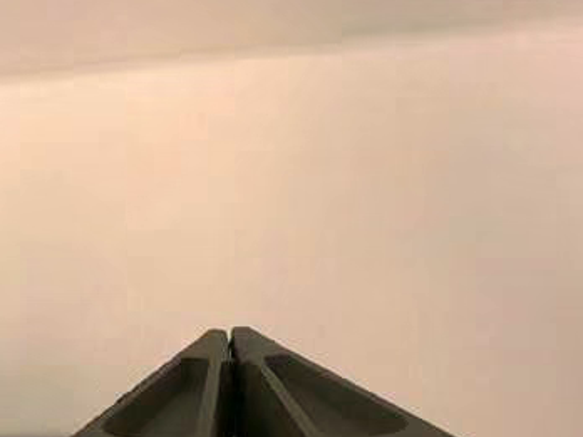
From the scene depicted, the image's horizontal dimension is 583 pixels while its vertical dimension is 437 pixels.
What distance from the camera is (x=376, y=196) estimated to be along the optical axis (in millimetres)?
524

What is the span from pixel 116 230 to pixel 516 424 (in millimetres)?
301

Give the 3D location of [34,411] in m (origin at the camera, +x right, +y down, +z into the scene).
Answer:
(-0.168, 0.126, 0.446)

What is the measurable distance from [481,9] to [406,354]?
0.304 m

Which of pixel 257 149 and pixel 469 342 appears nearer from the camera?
pixel 469 342

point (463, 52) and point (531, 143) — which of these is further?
point (463, 52)

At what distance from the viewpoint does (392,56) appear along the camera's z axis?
0.612m

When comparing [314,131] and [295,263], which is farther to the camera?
[314,131]

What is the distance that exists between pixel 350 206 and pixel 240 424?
1.303 feet

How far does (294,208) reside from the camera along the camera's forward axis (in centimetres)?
52.5

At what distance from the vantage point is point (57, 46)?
0.630m

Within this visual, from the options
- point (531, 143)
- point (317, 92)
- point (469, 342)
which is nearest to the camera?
point (469, 342)

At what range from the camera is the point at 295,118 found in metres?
0.582

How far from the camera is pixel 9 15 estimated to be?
0.605m

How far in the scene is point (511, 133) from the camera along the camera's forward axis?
0.546 meters

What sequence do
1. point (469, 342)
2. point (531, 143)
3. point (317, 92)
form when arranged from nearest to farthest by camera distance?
point (469, 342) < point (531, 143) < point (317, 92)

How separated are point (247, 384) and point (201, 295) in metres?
0.371

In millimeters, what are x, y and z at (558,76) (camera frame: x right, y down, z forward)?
(200, -108, 575)

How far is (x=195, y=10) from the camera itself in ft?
1.967

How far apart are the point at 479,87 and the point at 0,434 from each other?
433 millimetres

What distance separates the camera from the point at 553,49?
0.594m

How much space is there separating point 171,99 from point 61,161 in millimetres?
110

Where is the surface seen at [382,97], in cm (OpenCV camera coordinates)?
(7.0, -9.6, 58.5)
